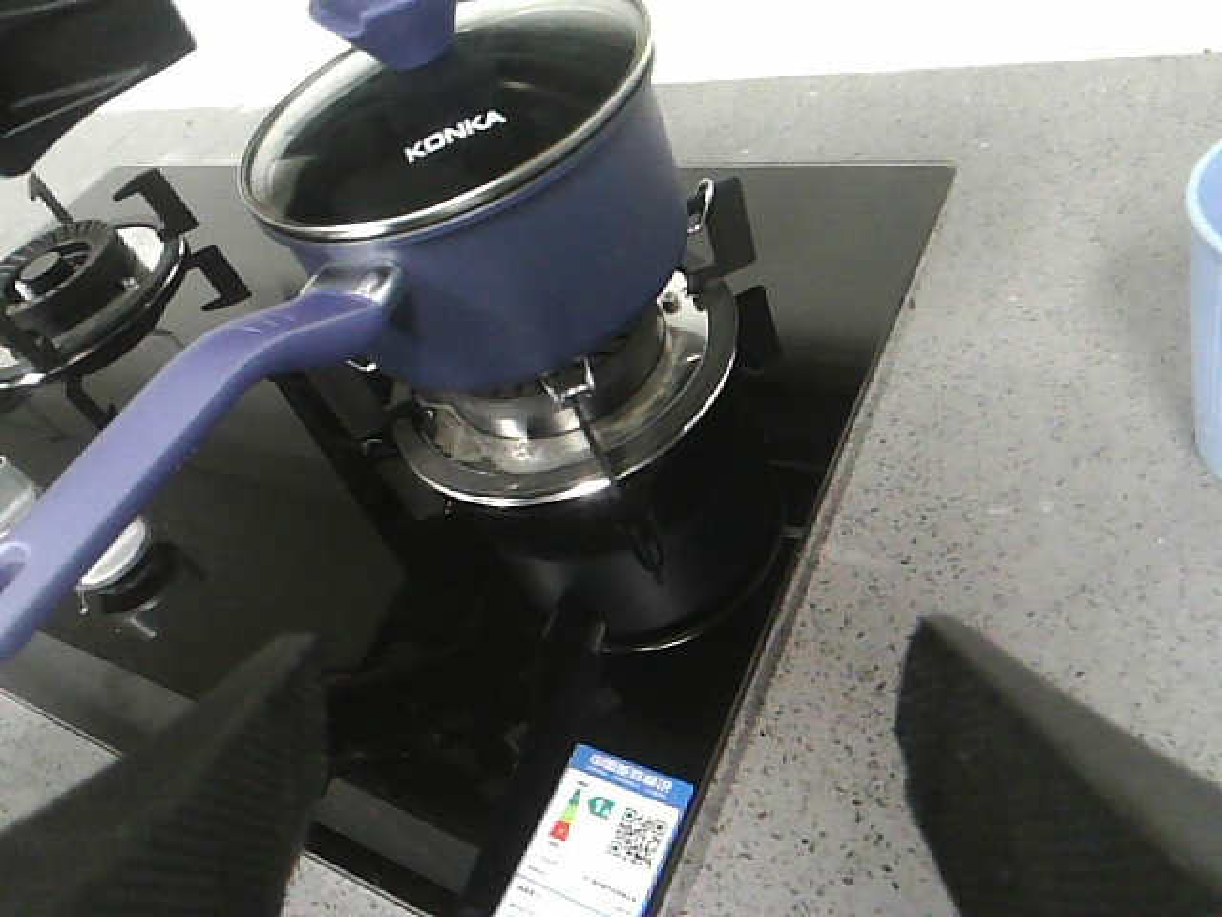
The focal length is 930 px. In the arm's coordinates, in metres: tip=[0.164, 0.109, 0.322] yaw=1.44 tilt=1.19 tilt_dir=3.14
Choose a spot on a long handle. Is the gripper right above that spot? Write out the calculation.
Long handle: pixel (172, 430)
Going straight down, the gripper lands: below the image
Offset right in the image ≈ -0.129 m
Offset up in the image ≈ 0.120 m
Image right, in the arm's axes = (cos(yaw), sin(yaw)) = (cos(1.44), sin(1.44)) = (0.130, 0.991)
Image up, in the arm's axes = (-sin(yaw), cos(yaw)) = (-0.991, 0.130)
Move = offset right * image right + offset up * image up = -0.129 * (0.130, 0.991) + 0.120 * (-0.991, 0.130) = (-0.136, -0.112) m
New position = tip + move = (0.164, 0.109) + (-0.136, -0.112) = (0.028, -0.003) m
Distance to move = sqrt((-0.136)^2 + (-0.112)^2) = 0.176 m
Lined up (within 0.02 m)? 0.176 >= 0.02, so no
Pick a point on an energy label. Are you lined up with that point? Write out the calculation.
Energy label: pixel (611, 824)
Going straight down, the gripper lands: below the image
Offset right in the image ≈ -0.062 m
Offset up in the image ≈ 0.073 m
Image right, in the arm's axes = (cos(yaw), sin(yaw)) = (cos(1.44), sin(1.44)) = (0.130, 0.991)
Image up, in the arm's axes = (-sin(yaw), cos(yaw)) = (-0.991, 0.130)
Move = offset right * image right + offset up * image up = -0.062 * (0.130, 0.991) + 0.073 * (-0.991, 0.130) = (-0.080, -0.052) m
New position = tip + move = (0.164, 0.109) + (-0.080, -0.052) = (0.084, 0.057) m
Distance to move = sqrt((-0.080)^2 + (-0.052)^2) = 0.095 m
Lined up (within 0.02 m)? 0.095 >= 0.02, so no
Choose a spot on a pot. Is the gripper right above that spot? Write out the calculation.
Pot: pixel (526, 258)
Going straight down, the gripper lands: below the image
Offset right in the image ≈ -0.050 m
Offset up in the image ≈ 0.215 m
Image right, in the arm's axes = (cos(yaw), sin(yaw)) = (cos(1.44), sin(1.44)) = (0.130, 0.991)
Image up, in the arm's axes = (-sin(yaw), cos(yaw)) = (-0.991, 0.130)
Move = offset right * image right + offset up * image up = -0.050 * (0.130, 0.991) + 0.215 * (-0.991, 0.130) = (-0.220, -0.022) m
New position = tip + move = (0.164, 0.109) + (-0.220, -0.022) = (-0.056, 0.087) m
Distance to move = sqrt((-0.220)^2 + (-0.022)^2) = 0.221 m
Lined up (within 0.02 m)? 0.221 >= 0.02, so no
